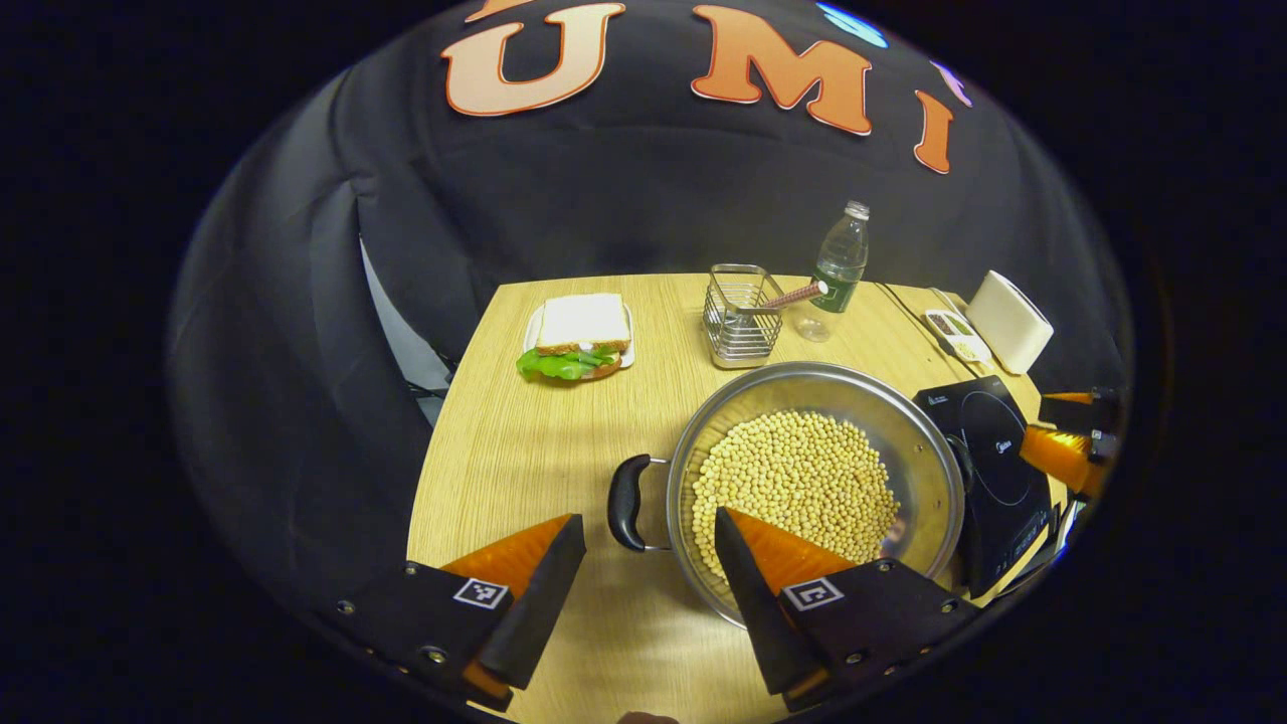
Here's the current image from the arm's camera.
The sandwich wider than 2 in?
yep

If the robot picked up the sandwich and carried it over to the black side handle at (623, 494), would it move up or down in the image?
down

Where is the pot at (833, 390) relative to the black side handle in the image, left or right?
right

So to get the sandwich to the black side handle, are we moving it closer to the camera or farther from the camera?
closer

Horizontal position check: is the pot at (833, 390) right or left of the sandwich in the image?
right

